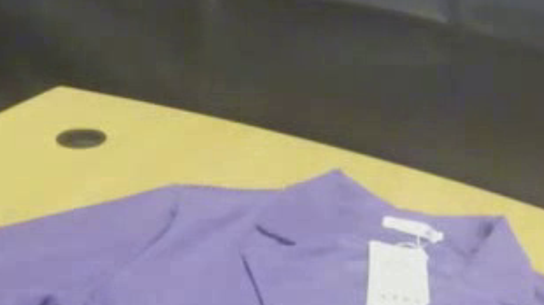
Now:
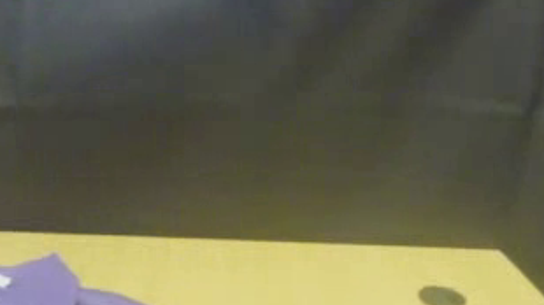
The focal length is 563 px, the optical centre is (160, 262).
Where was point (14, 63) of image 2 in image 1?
out of view
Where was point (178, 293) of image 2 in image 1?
out of view
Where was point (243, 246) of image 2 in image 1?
out of view
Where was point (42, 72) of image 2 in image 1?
out of view
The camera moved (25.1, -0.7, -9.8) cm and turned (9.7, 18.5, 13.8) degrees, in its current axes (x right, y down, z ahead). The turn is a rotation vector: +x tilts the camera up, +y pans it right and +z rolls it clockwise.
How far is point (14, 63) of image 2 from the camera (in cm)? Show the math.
Match in image 1: out of view, so can't triangulate
Estimated depth ≈ 66.6 cm
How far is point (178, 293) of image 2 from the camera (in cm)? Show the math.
Match in image 1: out of view, so can't triangulate
Estimated depth ≈ 57.8 cm
